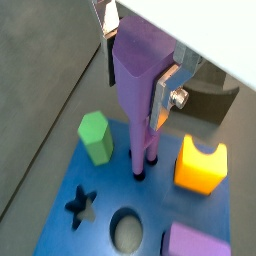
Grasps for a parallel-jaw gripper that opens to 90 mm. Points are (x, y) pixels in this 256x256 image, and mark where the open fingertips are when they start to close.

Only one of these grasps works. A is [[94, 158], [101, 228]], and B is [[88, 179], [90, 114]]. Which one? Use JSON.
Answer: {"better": "B", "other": "finger_hits_object"}

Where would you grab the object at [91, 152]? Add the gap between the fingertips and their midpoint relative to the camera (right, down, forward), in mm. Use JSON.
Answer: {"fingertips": [[78, 153], [117, 131]], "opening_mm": 62, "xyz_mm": [-40, 14, 232]}

